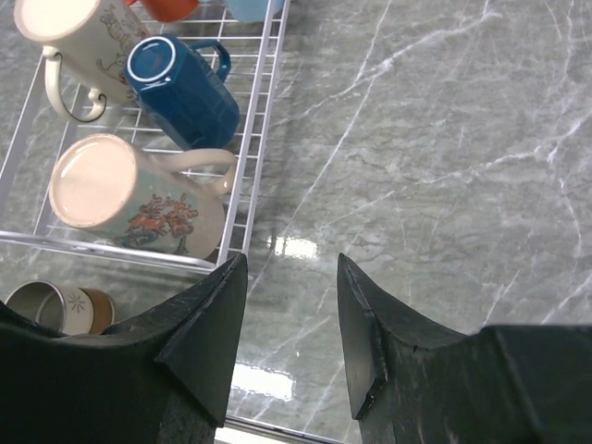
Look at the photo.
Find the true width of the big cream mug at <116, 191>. I'd estimate 77 mm.
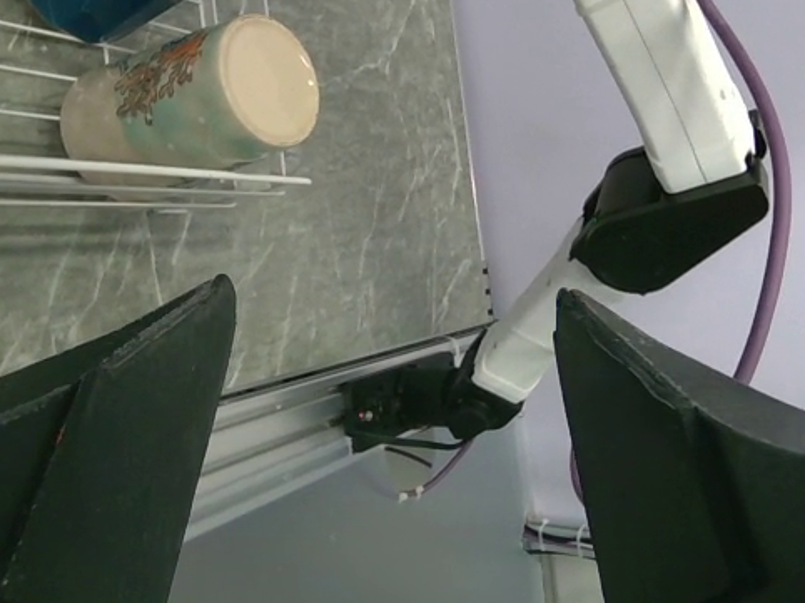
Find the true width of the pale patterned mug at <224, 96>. I'd estimate 70 mm.
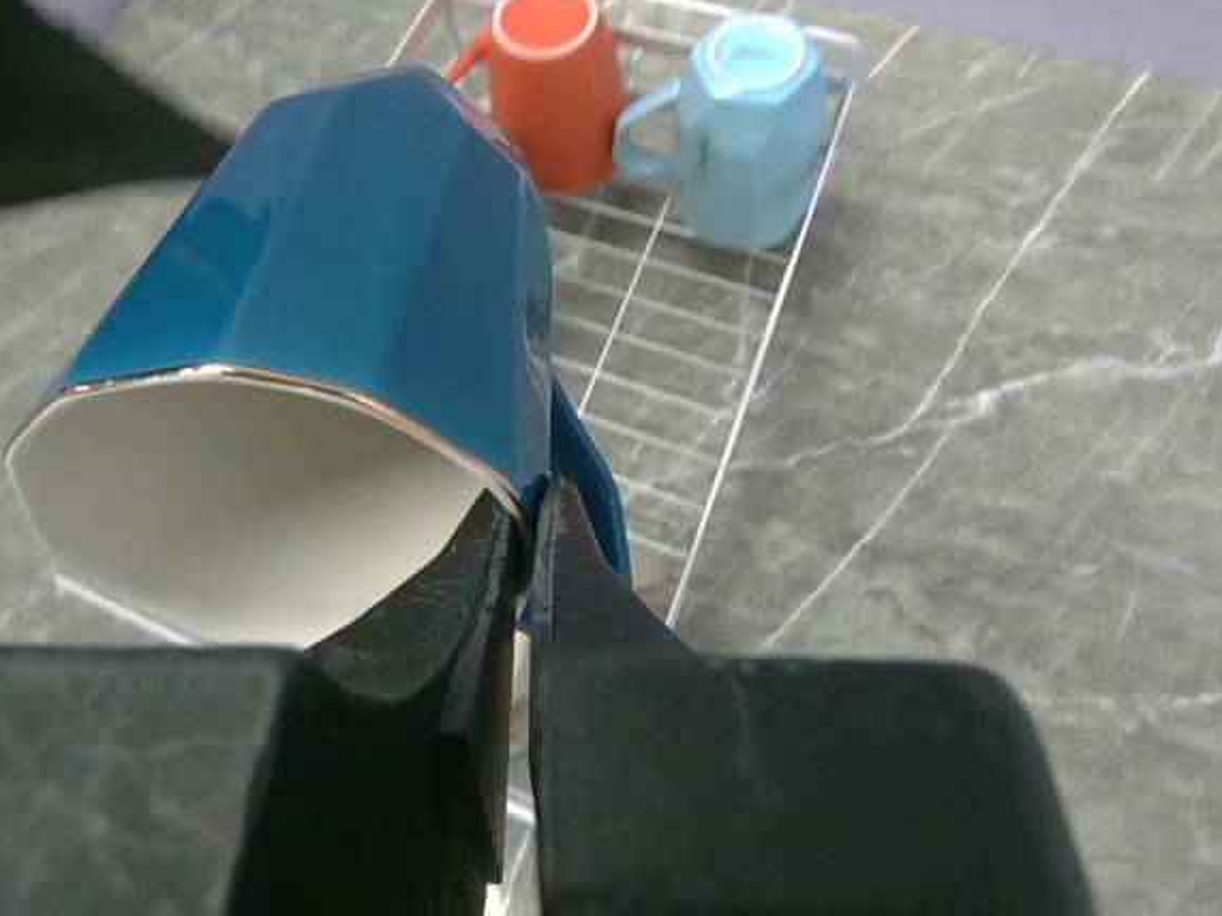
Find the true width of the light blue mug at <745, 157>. I'd estimate 109 mm.
